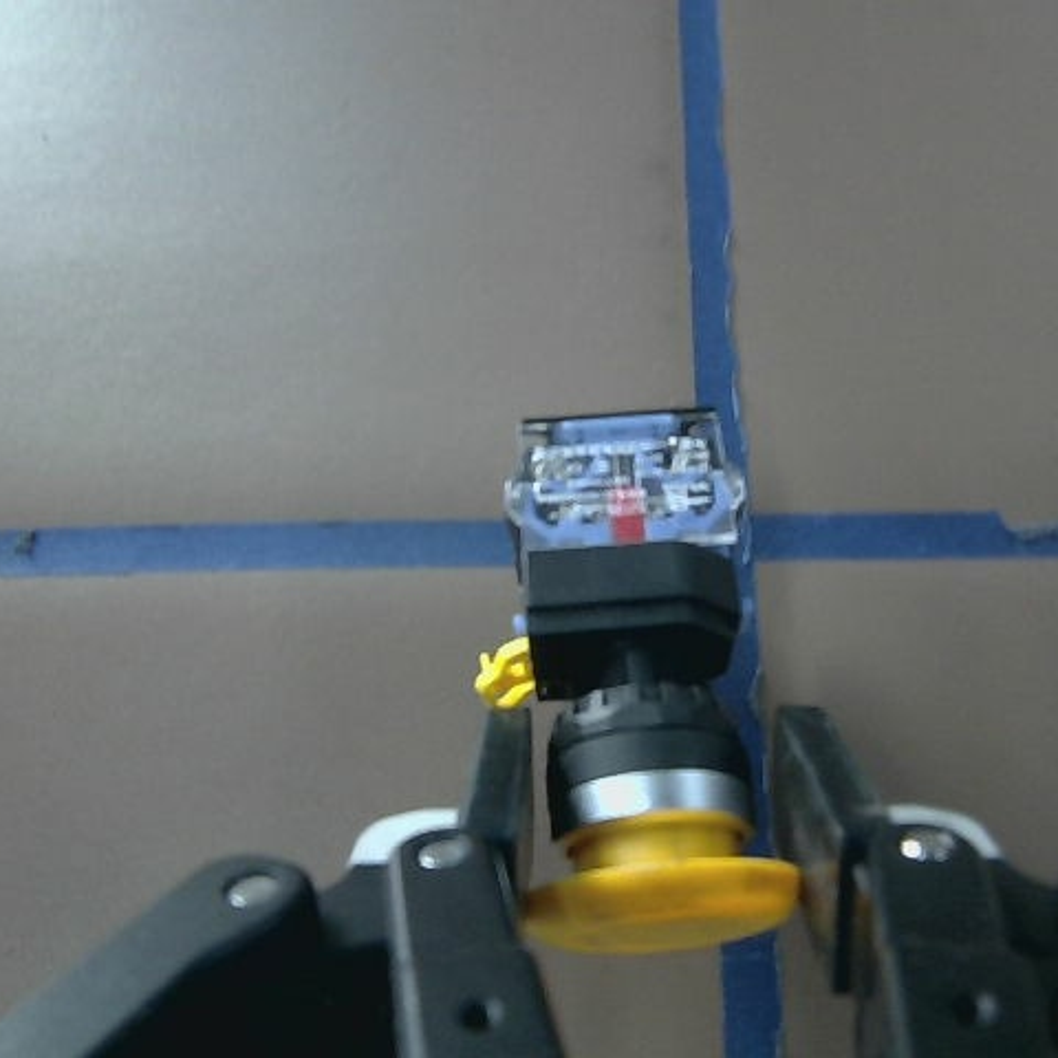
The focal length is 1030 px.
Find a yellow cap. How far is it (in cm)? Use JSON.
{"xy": [664, 882], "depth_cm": 13.0}
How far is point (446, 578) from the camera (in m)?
0.19
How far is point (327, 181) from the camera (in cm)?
22.0
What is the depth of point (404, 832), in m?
0.14
